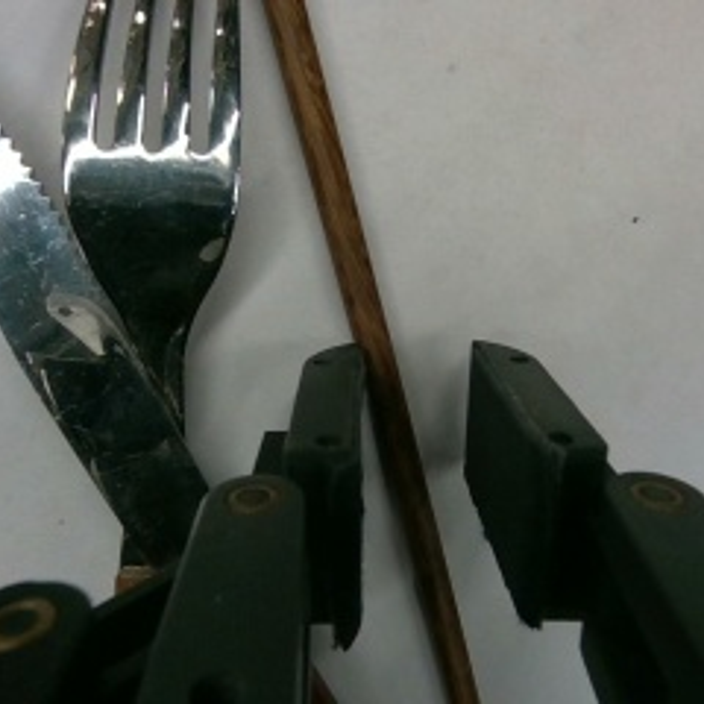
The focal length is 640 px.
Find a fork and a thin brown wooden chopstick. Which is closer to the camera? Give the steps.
Fork: at (151, 195), depth ≈ 9.3 cm
Thin brown wooden chopstick: at (444, 623), depth ≈ 11.4 cm
Compare the depths: 9.3 < 11.4
Closer to the camera: fork
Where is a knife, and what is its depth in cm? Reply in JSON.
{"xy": [13, 242], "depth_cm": 9.1}
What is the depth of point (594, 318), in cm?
11.6
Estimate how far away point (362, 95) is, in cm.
10.9
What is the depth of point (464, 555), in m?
0.116
